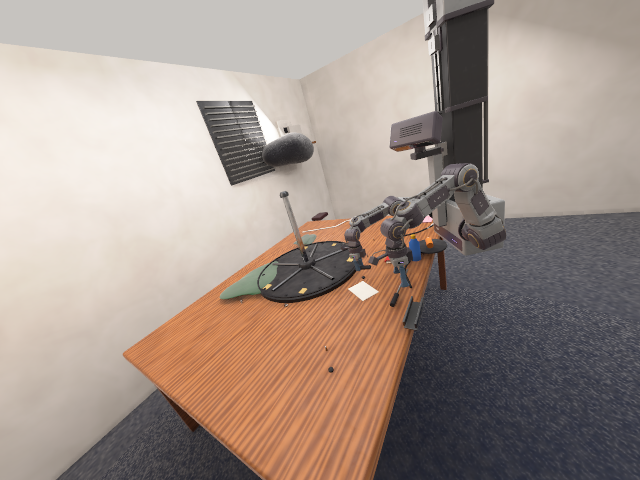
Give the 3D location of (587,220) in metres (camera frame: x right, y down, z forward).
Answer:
(2.897, -0.211, 2.465)

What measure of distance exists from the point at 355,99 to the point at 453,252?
2.470m

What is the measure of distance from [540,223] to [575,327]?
1686 mm

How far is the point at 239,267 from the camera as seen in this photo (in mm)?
2620

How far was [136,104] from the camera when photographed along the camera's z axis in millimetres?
1843

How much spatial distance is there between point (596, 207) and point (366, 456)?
11.894 feet

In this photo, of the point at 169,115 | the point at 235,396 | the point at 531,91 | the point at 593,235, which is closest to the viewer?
the point at 235,396

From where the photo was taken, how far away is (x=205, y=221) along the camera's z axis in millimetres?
2299

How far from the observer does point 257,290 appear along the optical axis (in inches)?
56.66

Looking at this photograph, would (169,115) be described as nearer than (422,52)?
Yes

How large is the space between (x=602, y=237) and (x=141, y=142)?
13.872 feet

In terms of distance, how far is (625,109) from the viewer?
2.123 meters

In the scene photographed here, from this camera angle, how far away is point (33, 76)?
1.417 meters

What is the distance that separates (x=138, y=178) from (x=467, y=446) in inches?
108.26

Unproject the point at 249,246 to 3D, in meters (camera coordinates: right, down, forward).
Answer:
(-0.848, 0.078, 2.737)

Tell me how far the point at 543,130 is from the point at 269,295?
3.289 meters

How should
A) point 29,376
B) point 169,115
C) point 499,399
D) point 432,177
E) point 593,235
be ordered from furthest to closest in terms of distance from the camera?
point 593,235
point 169,115
point 29,376
point 499,399
point 432,177

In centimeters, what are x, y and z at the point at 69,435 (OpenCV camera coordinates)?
(-167.9, 131.0, 152.6)

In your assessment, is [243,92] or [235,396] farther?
[243,92]

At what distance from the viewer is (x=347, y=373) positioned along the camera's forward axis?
31.31 inches

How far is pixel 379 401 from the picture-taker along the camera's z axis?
68.6 cm

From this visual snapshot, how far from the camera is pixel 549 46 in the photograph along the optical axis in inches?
85.92

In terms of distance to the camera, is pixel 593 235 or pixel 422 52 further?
pixel 422 52
